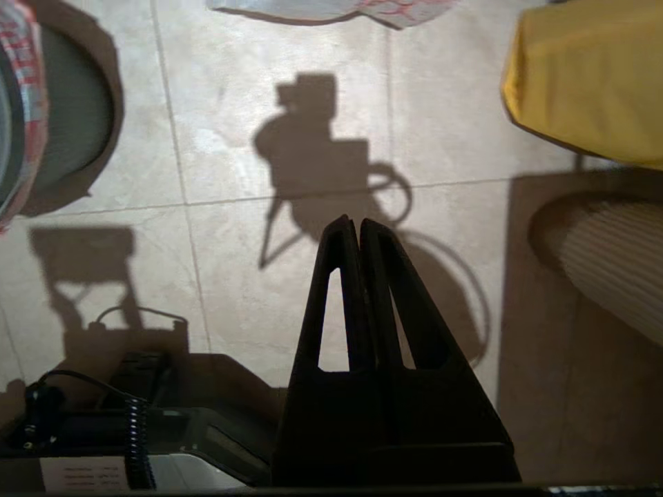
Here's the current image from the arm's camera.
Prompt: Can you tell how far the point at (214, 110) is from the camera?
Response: 60.2 centimetres

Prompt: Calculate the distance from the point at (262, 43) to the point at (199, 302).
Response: 38.9 centimetres

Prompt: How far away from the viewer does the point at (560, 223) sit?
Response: 62.2 centimetres

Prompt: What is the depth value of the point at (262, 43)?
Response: 58.1 centimetres

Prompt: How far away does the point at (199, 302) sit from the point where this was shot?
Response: 68.8 centimetres

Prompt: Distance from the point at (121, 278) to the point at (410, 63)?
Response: 52.6 centimetres

